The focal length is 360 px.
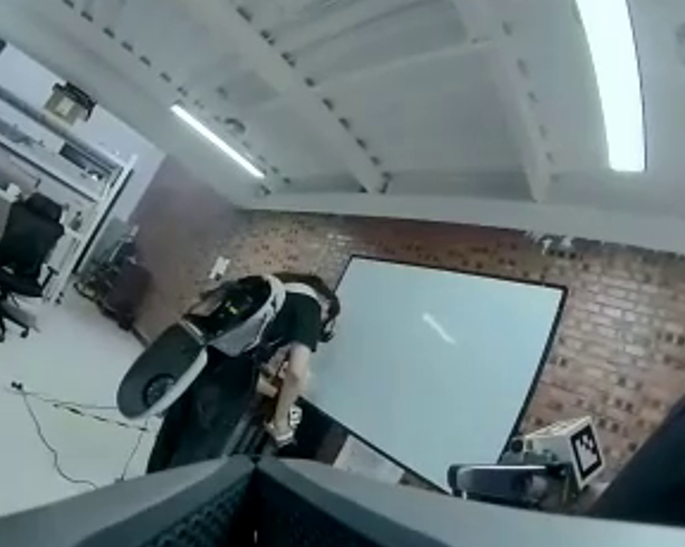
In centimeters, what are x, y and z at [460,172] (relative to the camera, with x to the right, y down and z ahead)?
(98.6, -82.4, 296.0)

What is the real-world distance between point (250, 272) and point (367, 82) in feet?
7.753

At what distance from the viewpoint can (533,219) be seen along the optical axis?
244.4 centimetres

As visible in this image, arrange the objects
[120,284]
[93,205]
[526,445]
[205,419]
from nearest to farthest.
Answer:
1. [526,445]
2. [205,419]
3. [93,205]
4. [120,284]

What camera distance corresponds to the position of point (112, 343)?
362.4cm

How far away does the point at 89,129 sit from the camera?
4.726 metres

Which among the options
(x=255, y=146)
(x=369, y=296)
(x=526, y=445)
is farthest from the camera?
(x=255, y=146)

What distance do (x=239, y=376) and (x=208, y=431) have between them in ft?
0.947

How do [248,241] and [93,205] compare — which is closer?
[93,205]

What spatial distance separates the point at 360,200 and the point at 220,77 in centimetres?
176.1

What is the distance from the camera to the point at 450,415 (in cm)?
137.6

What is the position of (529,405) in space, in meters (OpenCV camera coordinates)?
(0.681, 0.458, 1.229)

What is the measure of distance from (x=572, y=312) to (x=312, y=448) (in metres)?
1.876

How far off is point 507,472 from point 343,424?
4.564 ft

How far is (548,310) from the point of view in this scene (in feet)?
4.418

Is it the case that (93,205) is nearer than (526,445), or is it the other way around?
(526,445)

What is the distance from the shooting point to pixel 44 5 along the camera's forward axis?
2.124m

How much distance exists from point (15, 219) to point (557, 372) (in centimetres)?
395.3

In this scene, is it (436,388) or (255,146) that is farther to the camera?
(255,146)

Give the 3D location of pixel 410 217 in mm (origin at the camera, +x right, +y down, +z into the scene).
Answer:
(574, -466, 3057)

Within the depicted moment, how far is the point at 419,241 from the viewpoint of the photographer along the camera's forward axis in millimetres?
2910

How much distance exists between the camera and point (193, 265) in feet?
15.584

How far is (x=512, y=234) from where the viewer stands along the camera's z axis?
2498mm
